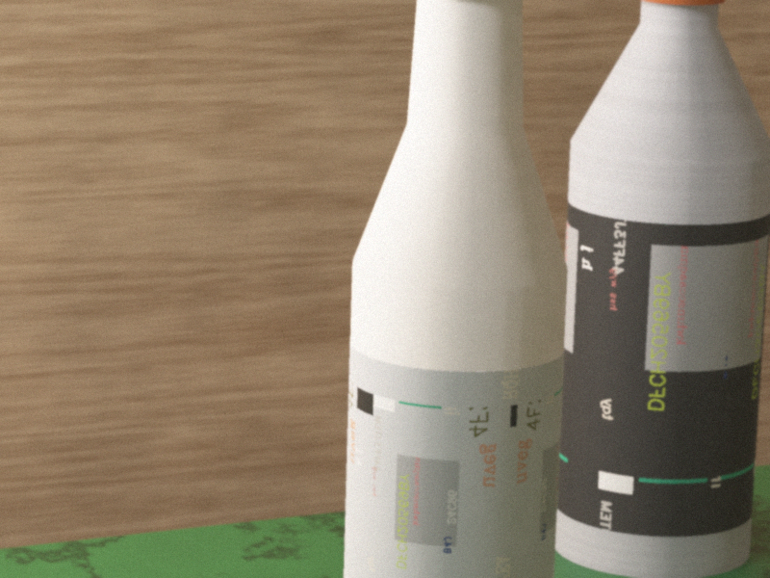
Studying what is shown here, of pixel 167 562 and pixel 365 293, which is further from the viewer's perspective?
pixel 167 562

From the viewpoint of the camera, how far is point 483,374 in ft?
2.387

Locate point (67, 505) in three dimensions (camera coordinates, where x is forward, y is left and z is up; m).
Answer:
(1.275, 0.150, -0.102)

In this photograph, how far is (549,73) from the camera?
1332mm

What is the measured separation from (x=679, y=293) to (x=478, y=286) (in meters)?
0.187

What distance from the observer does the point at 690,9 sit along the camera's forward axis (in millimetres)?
895

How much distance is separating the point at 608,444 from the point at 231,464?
42.3 cm

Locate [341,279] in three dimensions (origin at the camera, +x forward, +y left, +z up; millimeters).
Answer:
(1309, 21, 4)

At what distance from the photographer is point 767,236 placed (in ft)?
2.998

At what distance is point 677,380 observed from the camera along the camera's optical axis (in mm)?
901

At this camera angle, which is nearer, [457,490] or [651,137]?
[457,490]

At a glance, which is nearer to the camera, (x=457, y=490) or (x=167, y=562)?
(x=457, y=490)

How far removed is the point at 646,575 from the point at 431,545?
0.643 feet

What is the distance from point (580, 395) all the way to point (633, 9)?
46.4cm

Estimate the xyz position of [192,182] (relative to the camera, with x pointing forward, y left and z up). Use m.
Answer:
(1.266, 0.091, 0.050)

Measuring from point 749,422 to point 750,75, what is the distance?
48.9 centimetres

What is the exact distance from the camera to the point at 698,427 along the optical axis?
2.974ft

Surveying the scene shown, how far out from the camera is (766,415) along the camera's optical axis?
1432 millimetres

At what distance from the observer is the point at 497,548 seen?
74.1 cm

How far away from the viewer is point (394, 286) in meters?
0.728

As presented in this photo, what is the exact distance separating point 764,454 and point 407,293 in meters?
0.742
